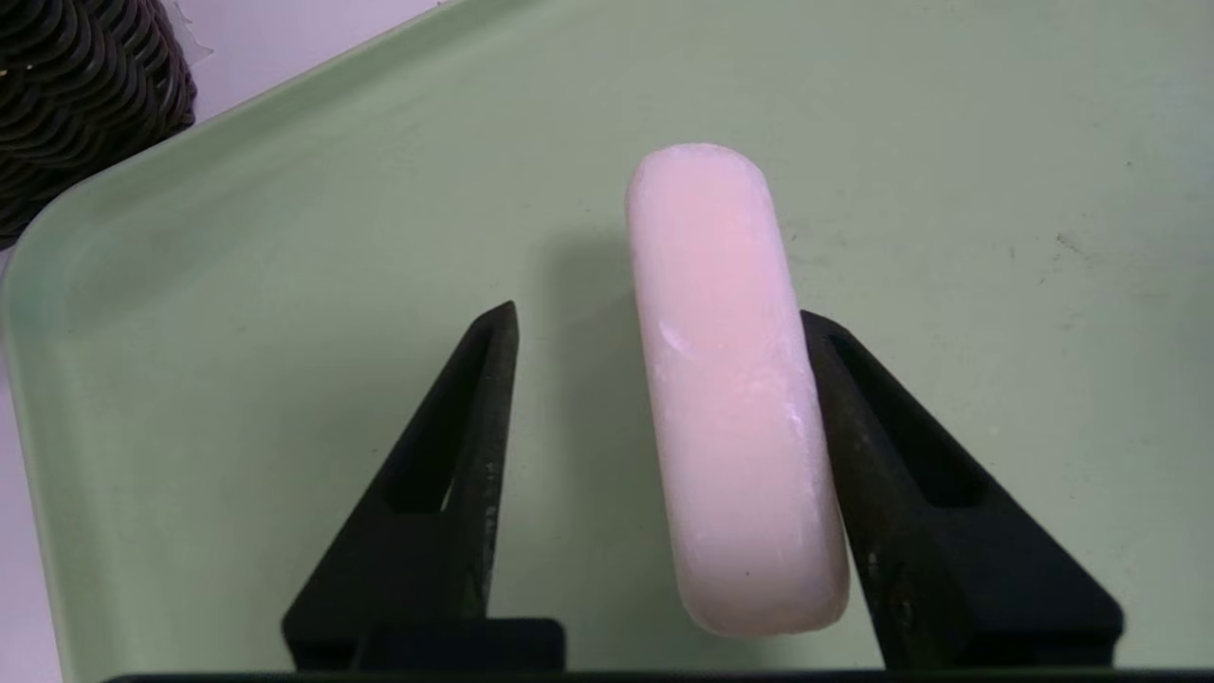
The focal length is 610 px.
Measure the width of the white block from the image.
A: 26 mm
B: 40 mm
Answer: A
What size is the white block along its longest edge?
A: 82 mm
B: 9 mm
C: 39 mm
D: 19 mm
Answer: A
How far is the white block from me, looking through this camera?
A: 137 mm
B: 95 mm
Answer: B
